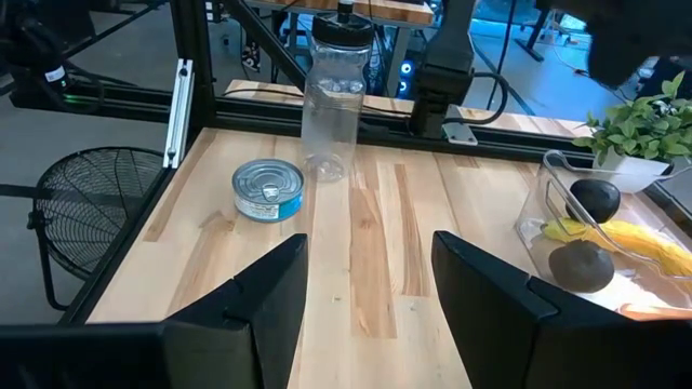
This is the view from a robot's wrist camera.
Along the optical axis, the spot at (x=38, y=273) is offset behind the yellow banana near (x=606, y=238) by 88.6 centimeters.
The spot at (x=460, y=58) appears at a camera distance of 48.7 centimeters.
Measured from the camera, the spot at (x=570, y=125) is 72.1 centimeters away.
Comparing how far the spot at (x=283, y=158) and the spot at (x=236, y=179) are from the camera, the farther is the spot at (x=283, y=158).
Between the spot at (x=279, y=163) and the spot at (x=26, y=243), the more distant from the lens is the spot at (x=26, y=243).
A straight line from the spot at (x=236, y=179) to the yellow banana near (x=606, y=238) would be 39.3 centimeters long.
